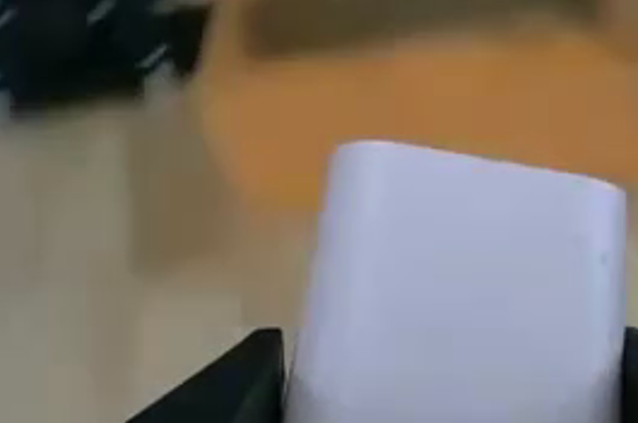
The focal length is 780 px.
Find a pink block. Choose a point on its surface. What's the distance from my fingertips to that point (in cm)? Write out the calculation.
Where the fingertips would meet: pixel (435, 365), depth ≈ 11.0 cm
Pink block: pixel (465, 342), depth ≈ 9.4 cm
Ahead = object depth − fingertip depth = 9.4 − 11.0 = -1.6 cm
Right of the fingertips ≈ 0.2 cm
Down from the fingertips ≈ -0.5 cm
Distance = √(ahead² + right² + down²) = √((-1.6)² + 0.2² + (-0.5)²) = 1.7 cm
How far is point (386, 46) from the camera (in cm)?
54.2
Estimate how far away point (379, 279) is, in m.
0.096
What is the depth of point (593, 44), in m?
0.527
